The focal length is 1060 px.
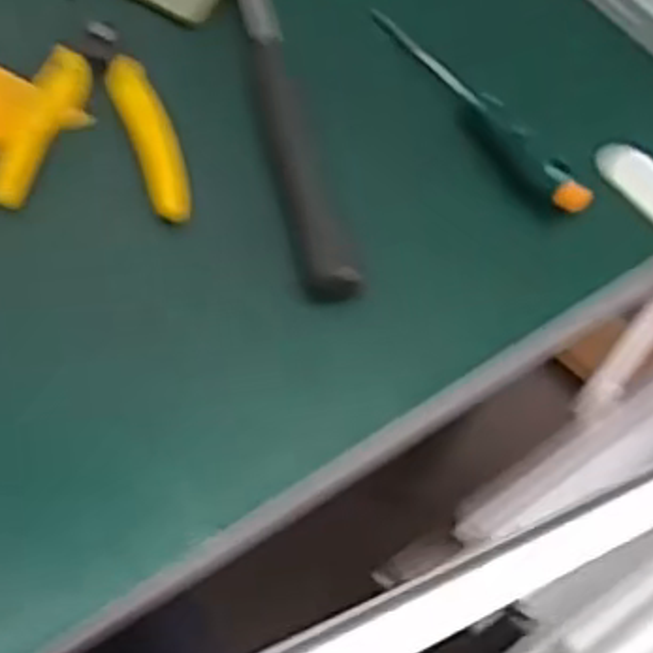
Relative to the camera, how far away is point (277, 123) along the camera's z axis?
0.482 metres

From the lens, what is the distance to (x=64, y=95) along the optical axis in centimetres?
47.2

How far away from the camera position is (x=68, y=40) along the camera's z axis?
0.491m

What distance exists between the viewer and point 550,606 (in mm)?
565

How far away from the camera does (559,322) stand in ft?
1.591

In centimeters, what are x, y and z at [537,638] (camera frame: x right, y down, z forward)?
(10.9, 16.2, 55.8)

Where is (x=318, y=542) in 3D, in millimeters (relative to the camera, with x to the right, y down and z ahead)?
(-4, 116, 568)

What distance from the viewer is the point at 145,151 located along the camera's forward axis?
462 mm

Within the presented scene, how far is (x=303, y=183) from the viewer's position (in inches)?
18.09

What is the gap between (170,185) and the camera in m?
0.453

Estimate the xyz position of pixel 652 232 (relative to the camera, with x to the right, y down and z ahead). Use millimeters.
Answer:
(146, -42, 495)

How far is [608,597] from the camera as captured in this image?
566 millimetres
